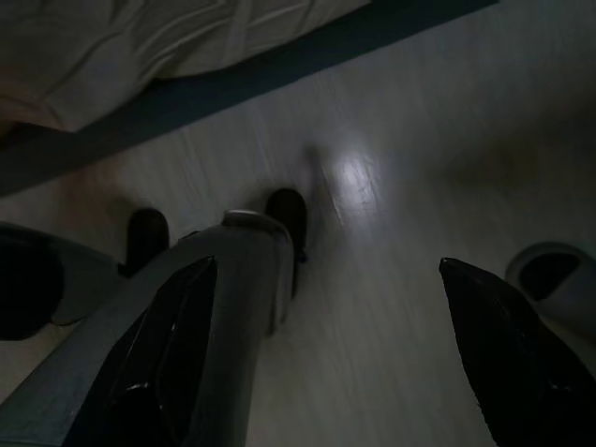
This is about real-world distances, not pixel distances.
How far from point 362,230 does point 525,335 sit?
549 mm

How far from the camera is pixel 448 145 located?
582 mm

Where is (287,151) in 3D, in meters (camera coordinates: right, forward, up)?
(-0.018, 0.629, 0.120)

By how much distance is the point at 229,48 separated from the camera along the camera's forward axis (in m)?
0.34

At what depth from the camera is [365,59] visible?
591 mm

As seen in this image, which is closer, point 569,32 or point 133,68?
point 133,68

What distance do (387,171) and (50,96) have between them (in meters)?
0.45

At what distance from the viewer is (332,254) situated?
2.122ft

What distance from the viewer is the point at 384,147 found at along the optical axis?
1.966 feet

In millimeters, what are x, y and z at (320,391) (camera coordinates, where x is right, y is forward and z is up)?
(39, 666, -294)

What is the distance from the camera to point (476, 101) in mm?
563

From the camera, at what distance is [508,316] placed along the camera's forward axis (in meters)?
0.08

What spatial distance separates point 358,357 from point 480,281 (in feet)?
1.96

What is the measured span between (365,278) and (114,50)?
1.602 ft

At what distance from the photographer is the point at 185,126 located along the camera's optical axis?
64.0 cm

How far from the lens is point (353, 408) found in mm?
658

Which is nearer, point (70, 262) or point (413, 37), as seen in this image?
point (70, 262)

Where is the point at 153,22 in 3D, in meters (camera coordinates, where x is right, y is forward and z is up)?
(-0.101, 0.263, 0.140)

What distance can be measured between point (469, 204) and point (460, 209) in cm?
1.5

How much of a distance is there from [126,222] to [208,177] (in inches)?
6.77
